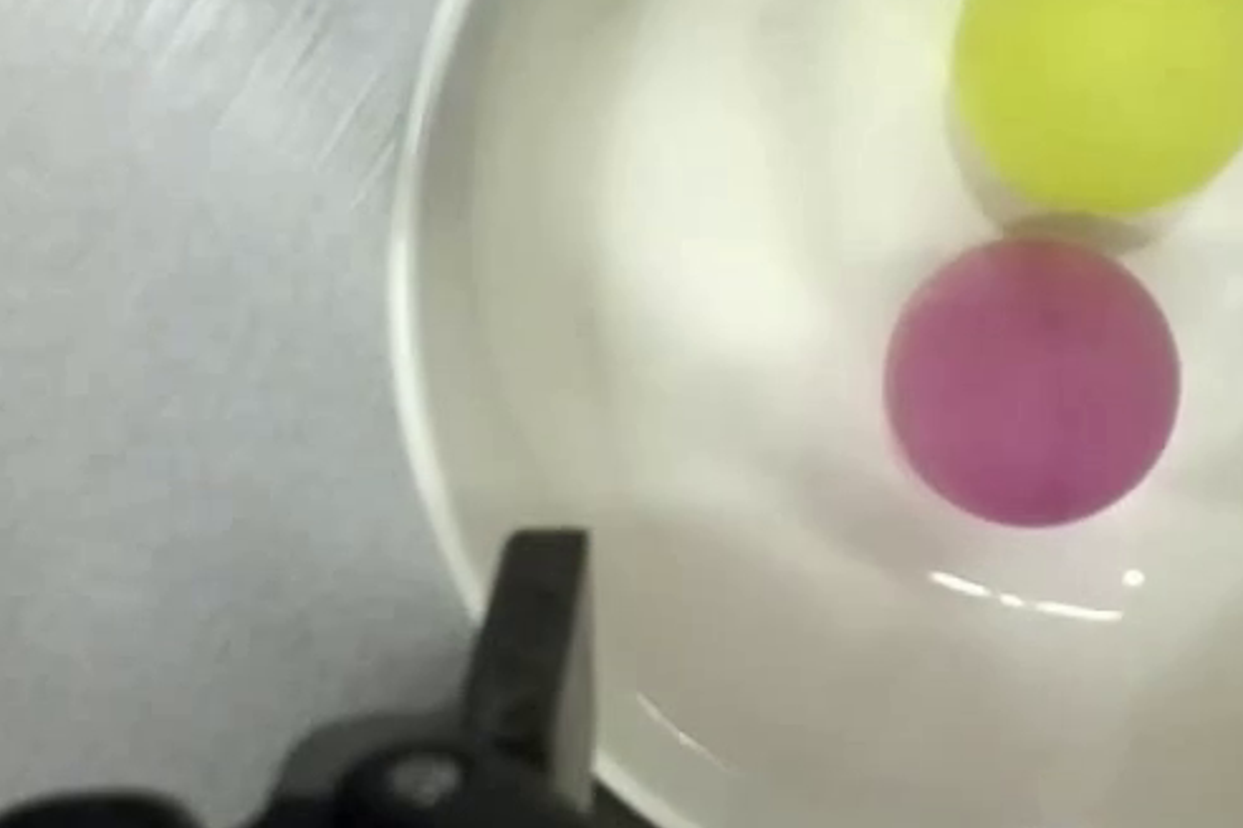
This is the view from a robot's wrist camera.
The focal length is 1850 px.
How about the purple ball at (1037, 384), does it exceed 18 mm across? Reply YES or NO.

YES

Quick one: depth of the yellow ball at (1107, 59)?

Around 223 mm

